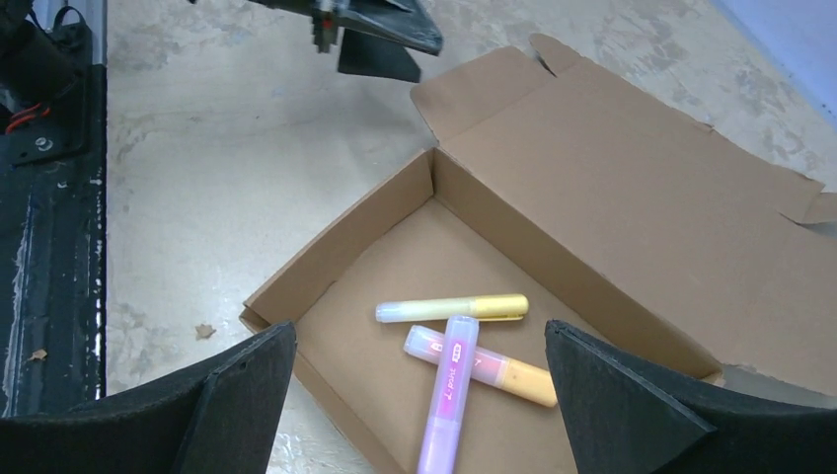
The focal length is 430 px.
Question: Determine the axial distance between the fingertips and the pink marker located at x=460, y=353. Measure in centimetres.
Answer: 7.2cm.

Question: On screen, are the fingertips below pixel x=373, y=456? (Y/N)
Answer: N.

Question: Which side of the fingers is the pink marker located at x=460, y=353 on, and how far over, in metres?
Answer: Right by 0.026m.

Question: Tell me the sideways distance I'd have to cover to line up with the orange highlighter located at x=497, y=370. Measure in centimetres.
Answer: Right by 5.4cm.

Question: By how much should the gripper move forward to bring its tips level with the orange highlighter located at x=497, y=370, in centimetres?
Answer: 6.3cm.

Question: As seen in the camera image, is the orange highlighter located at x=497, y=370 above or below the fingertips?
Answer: Below.

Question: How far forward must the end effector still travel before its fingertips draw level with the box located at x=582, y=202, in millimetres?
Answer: 169mm.

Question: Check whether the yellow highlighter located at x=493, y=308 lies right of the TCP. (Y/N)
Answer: Y.

